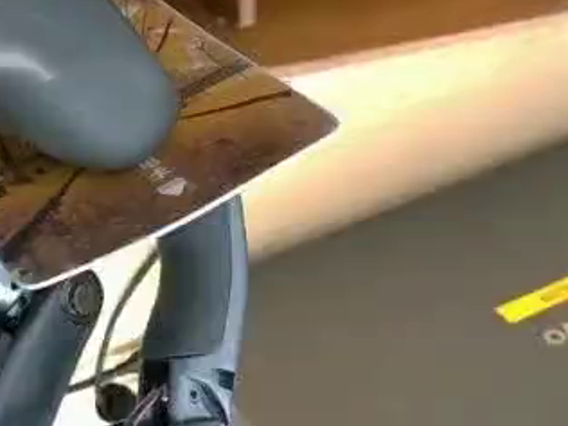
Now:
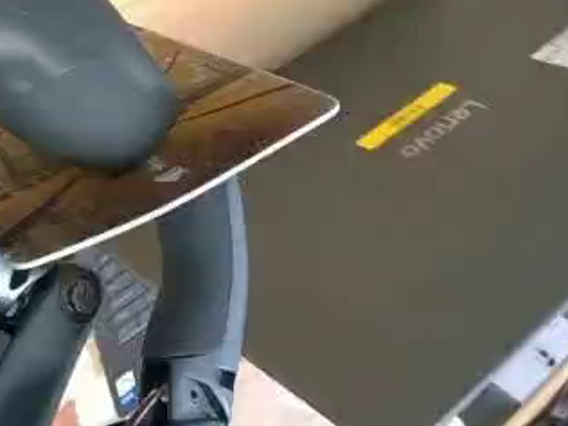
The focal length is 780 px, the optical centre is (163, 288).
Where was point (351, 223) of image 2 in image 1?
[468, 410]
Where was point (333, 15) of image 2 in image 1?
[501, 148]
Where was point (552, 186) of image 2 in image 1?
out of view
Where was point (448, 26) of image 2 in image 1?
out of view
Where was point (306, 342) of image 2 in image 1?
out of view
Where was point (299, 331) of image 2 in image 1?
out of view
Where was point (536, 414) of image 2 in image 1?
out of view
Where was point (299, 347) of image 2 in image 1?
out of view
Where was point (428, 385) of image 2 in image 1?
out of view
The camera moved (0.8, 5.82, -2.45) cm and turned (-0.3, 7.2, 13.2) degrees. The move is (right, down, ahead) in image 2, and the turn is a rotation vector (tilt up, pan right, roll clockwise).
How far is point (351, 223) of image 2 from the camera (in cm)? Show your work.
Same point in image 1: (468, 410)
Lens distortion: small
With the camera's turn undone = (468, 410) rotated by (0.3, -7.2, -13.2) degrees = (379, 342)
Parallax in y = 342 − 223 = 119 px
Pixels from centre = 342 − 288 = 54 px
Depth = (focal length × move down − pixels from centre × move ahead) ÷ parallax = (780 × 5.82 − 54 × (-2.45)) ÷ 119 = (4539.6 − (-132.3)) ÷ 119 = 4671.9 ÷ 119 = 39.3 cm
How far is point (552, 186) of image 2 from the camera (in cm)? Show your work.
Same point in image 1: out of view, so can't triangulate
Estimated depth ≈ 37.3 cm
